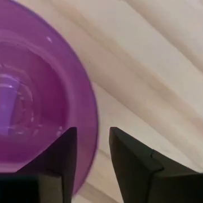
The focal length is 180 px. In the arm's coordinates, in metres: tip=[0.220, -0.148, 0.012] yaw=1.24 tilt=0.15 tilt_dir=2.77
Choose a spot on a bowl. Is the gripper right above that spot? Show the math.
Bowl: at (1, 101)
Spot straight below the gripper: (92, 122)
Gap right in the picture ≈ -0.062 m
Gap up in the picture ≈ 0.016 m
Picture right, in the arm's axes = (cos(yaw), sin(yaw)) = (cos(1.24), sin(1.24)) = (0.325, 0.946)
Picture up, in the arm's axes = (-sin(yaw), cos(yaw)) = (-0.946, 0.325)
Move = gap right · picture right + gap up · picture up = -0.062 · (0.325, 0.946) + 0.016 · (-0.946, 0.325) = (-0.035, -0.053) m
Goal = tip + move = (0.220, -0.148) + (-0.035, -0.053) = (0.185, -0.201) m
Length of the move = √((-0.035)² + (-0.053)²) = 0.064 m
Lined up (within 0.02 m)? 0.064 ≥ 0.02, so no
